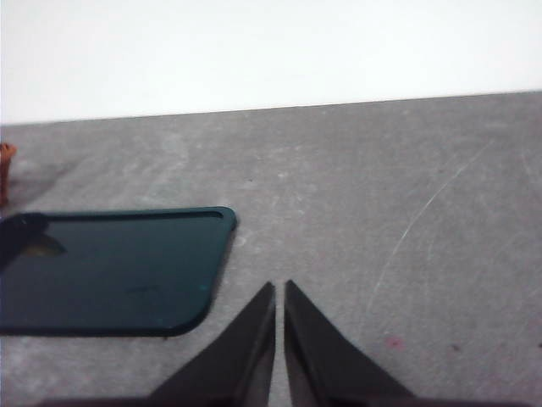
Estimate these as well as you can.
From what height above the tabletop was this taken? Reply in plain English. It's 21.5 centimetres up.
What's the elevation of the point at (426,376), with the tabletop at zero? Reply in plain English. It's 0.0 centimetres up.
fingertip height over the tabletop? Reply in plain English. The tips are 12.6 centimetres up.
